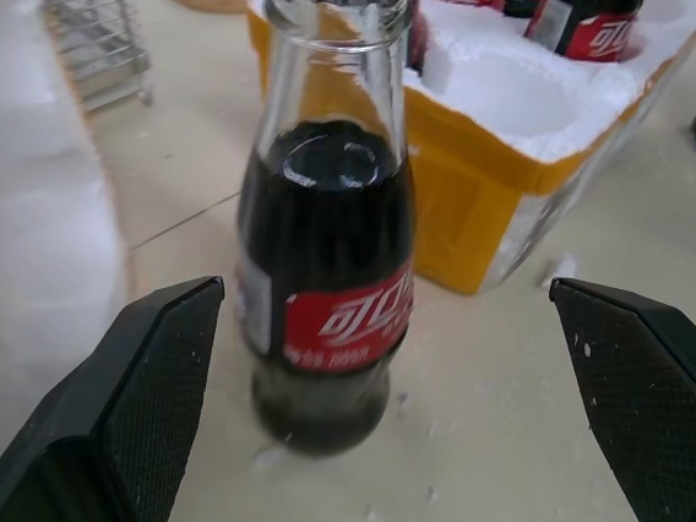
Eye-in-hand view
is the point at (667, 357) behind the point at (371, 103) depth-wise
no
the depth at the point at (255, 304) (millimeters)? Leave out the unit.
134
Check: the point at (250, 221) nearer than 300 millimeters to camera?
yes
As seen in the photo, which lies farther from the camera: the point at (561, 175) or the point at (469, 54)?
point at (469, 54)
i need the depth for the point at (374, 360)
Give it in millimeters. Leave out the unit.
146
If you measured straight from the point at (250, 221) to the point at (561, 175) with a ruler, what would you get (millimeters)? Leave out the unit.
124
